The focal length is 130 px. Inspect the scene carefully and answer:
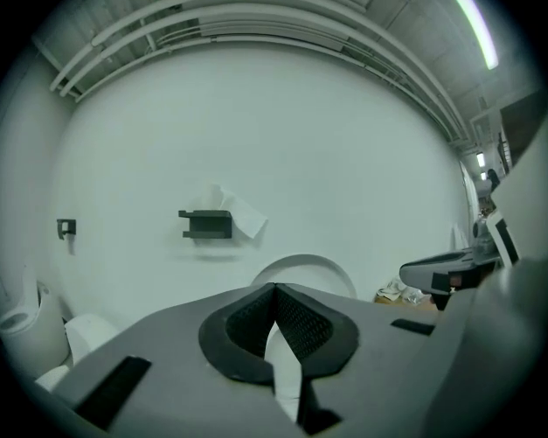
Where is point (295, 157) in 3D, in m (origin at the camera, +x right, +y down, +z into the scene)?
(0.096, -0.270, 0.548)

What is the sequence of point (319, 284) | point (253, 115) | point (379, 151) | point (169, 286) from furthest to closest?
point (379, 151)
point (253, 115)
point (169, 286)
point (319, 284)

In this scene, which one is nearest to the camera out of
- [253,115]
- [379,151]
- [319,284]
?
[319,284]

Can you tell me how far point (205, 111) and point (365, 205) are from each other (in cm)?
92.4

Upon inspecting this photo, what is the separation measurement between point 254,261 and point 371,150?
87.8 centimetres

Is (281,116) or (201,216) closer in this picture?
(201,216)

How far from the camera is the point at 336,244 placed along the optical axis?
0.556 meters

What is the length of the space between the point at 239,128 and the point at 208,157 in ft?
0.625

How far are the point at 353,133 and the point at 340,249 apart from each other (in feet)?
2.159

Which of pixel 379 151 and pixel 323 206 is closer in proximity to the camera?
pixel 323 206

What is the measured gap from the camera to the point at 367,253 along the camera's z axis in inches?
22.93

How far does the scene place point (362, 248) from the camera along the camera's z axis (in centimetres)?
57.8

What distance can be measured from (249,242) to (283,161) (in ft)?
1.201

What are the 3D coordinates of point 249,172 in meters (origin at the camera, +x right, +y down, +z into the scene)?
(-0.099, -0.187, 0.512)

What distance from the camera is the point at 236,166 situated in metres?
0.505

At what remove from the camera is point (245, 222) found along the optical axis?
1.569 ft

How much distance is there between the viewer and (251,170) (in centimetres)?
51.4

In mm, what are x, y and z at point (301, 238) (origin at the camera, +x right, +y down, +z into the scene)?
(111, 79, 531)

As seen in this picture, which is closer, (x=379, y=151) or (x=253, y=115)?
(x=253, y=115)

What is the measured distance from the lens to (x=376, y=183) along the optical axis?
2.033ft

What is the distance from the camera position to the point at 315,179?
55.6 cm

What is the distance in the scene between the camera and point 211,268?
0.470 metres

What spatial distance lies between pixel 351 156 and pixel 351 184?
163 millimetres
